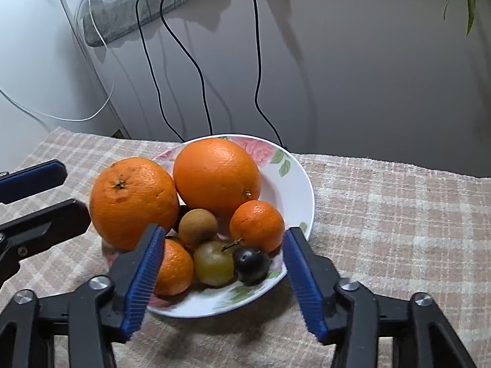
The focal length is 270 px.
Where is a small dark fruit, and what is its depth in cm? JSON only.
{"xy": [251, 262], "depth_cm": 15.2}
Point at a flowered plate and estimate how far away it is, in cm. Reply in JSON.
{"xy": [287, 188], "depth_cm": 21.3}
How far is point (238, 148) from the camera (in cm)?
20.3
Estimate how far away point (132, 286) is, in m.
0.075
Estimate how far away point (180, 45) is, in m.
0.448
